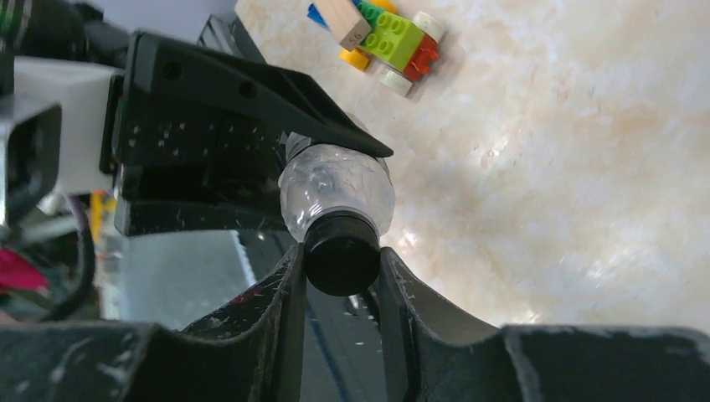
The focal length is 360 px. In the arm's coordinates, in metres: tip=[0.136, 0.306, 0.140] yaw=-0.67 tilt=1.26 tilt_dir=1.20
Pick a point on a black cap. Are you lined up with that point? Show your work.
Black cap: at (341, 240)
Where the gripper would land if lowered vertically: (477, 273)
Offset right in the image ≈ 0.012 m (as if seen from straight overhead; perspective puts the point's pixel left of the landing spot)
Offset up in the image ≈ 0.002 m
Image right, in the arm's axes = (cos(yaw), sin(yaw)) = (cos(-0.67), sin(-0.67)) = (0.784, -0.621)
Image up, in the arm's axes = (-sin(yaw), cos(yaw)) = (0.621, 0.784)
Move = offset right × image right + offset up × image up = 0.012 × (0.784, -0.621) + 0.002 × (0.621, 0.784) = (0.011, -0.006) m
Target = tip + move = (0.136, 0.306) + (0.011, -0.006) = (0.147, 0.300) m
Distance to move = √(0.011² + (-0.006)²) = 0.013 m
Lined up (within 0.02 m)? 0.013 < 0.02, so yes
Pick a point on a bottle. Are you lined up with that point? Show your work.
Bottle: at (336, 188)
Where the gripper would land if lowered vertically: (477, 273)
Offset right in the image ≈ -0.005 m
Offset up in the image ≈ 0.028 m
Image right, in the arm's axes = (cos(yaw), sin(yaw)) = (cos(-0.67), sin(-0.67)) = (0.784, -0.621)
Image up, in the arm's axes = (-sin(yaw), cos(yaw)) = (0.621, 0.784)
Move = offset right × image right + offset up × image up = -0.005 × (0.784, -0.621) + 0.028 × (0.621, 0.784) = (0.013, 0.025) m
Target = tip + move = (0.136, 0.306) + (0.013, 0.025) = (0.149, 0.331) m
Distance to move = √(0.013² + 0.025²) = 0.028 m
Lined up (within 0.02 m)? 0.028 ≥ 0.02, so no
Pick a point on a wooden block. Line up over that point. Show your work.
Wooden block: at (348, 27)
Where the gripper would land if lowered vertically: (477, 273)
Offset right in the image ≈ -0.051 m
Offset up in the image ≈ 0.179 m
Image right, in the arm's axes = (cos(yaw), sin(yaw)) = (cos(-0.67), sin(-0.67)) = (0.784, -0.621)
Image up, in the arm's axes = (-sin(yaw), cos(yaw)) = (0.621, 0.784)
Move = offset right × image right + offset up × image up = -0.051 × (0.784, -0.621) + 0.179 × (0.621, 0.784) = (0.071, 0.172) m
Target = tip + move = (0.136, 0.306) + (0.071, 0.172) = (0.207, 0.478) m
Distance to move = √(0.071² + 0.172²) = 0.186 m
Lined up before moving (within 0.02 m)? 0.186 ≥ 0.02, so no
